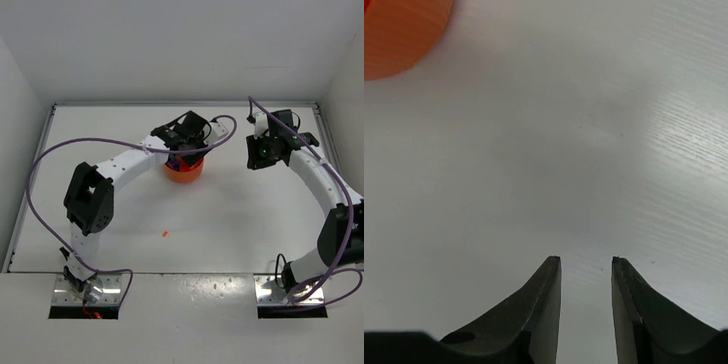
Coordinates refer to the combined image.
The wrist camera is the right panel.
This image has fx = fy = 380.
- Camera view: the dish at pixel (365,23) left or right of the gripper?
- Left.
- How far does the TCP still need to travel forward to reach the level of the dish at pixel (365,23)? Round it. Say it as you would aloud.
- Twelve centimetres.
